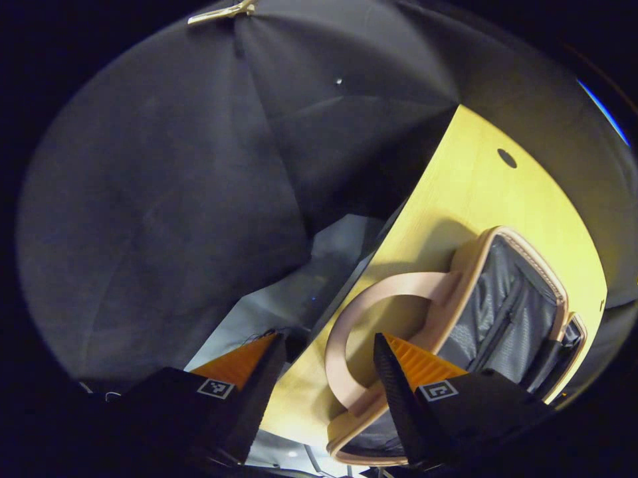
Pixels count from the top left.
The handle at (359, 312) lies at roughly 0.143 metres from the camera.
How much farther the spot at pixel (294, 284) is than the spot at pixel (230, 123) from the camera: 0.619 metres.
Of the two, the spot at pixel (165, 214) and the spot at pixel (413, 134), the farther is the spot at pixel (413, 134).
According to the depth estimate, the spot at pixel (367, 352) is 0.156 metres from the camera.
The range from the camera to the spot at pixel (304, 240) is 0.618 metres.
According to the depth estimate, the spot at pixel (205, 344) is 0.764 metres from the camera.
